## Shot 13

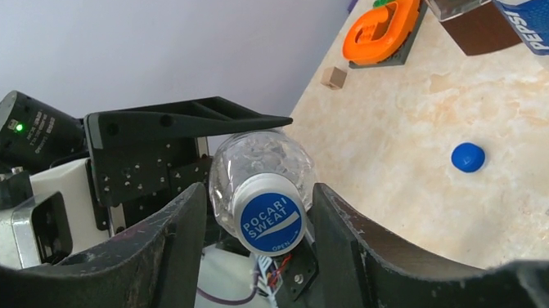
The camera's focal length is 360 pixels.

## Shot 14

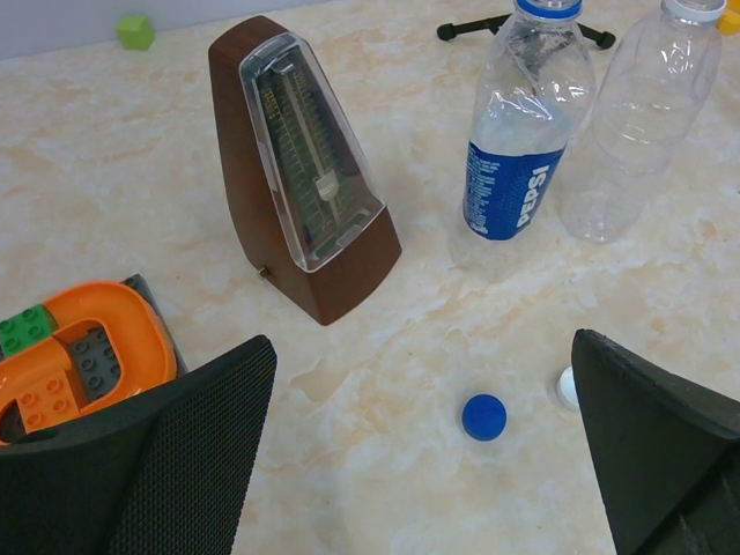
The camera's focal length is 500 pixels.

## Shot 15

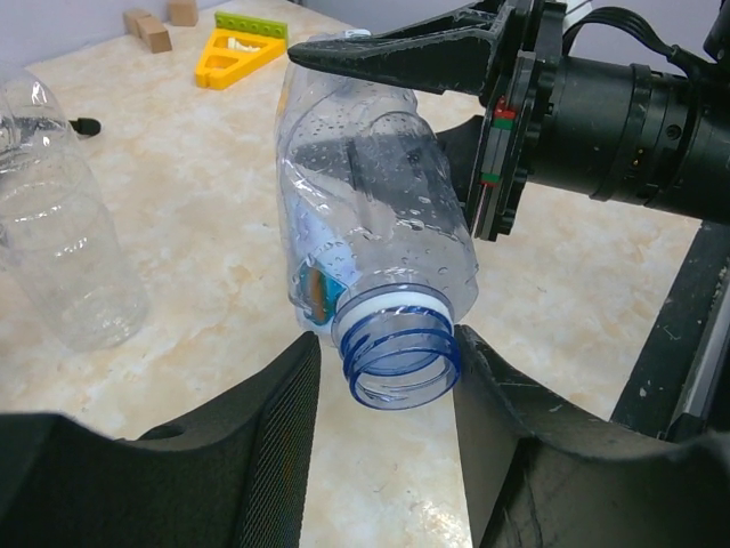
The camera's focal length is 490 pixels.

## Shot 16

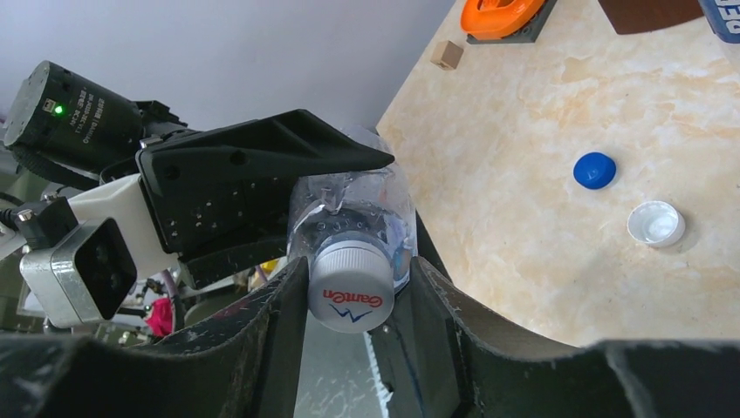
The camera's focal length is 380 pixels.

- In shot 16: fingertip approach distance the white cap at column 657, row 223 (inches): 3.2
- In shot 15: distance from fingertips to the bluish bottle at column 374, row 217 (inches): 1.4
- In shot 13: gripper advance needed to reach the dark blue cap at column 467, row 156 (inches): 5.4
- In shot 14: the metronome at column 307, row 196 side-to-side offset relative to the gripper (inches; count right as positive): -2.8
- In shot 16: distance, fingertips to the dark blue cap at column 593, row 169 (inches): 10.0
